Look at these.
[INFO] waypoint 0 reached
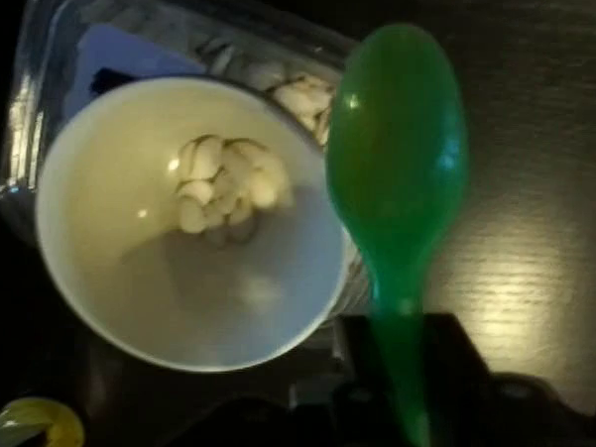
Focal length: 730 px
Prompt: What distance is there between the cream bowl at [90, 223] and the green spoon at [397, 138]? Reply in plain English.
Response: Estimated: 6.2 inches.

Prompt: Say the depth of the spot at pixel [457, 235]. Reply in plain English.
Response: It's roughly 15.4 inches from the lens.

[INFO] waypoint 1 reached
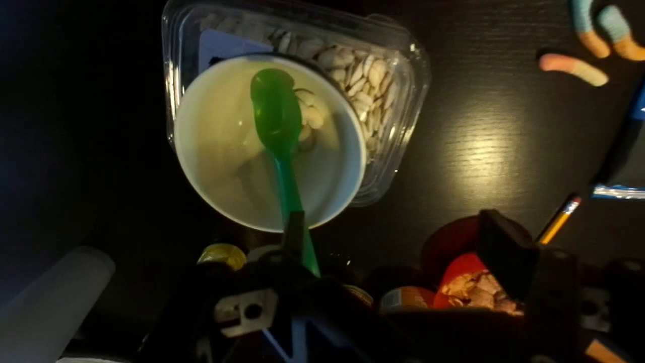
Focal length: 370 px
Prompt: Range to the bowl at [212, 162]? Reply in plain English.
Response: Depth: 9.5 inches.

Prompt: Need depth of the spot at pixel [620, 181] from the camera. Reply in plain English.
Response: The spot at pixel [620, 181] sits about 12.7 inches away.

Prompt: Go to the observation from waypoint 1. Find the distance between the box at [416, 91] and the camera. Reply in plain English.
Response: It's about 11.5 inches away.

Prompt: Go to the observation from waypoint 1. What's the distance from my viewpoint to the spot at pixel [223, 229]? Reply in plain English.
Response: Maybe 17.5 inches.

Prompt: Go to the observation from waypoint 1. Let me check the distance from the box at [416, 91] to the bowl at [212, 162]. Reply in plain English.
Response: My estimate is 6.5 inches.

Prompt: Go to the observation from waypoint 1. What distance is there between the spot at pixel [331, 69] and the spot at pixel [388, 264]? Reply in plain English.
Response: It's about 9.9 inches.

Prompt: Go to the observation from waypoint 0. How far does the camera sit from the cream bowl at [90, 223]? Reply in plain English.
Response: Depth: 11.0 inches.

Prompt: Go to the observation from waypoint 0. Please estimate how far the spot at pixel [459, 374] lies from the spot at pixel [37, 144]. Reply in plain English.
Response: Looks like 9.5 inches.

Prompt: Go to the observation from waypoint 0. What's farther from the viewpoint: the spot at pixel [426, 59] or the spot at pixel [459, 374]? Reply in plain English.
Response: I'd go with the spot at pixel [426, 59].

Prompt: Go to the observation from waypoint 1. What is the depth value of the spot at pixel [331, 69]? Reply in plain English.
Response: About 10.9 inches from the camera.

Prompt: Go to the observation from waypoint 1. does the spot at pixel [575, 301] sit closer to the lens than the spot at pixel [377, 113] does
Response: yep

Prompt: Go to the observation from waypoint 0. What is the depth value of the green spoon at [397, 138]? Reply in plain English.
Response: Roughly 6.2 inches from the viewpoint.

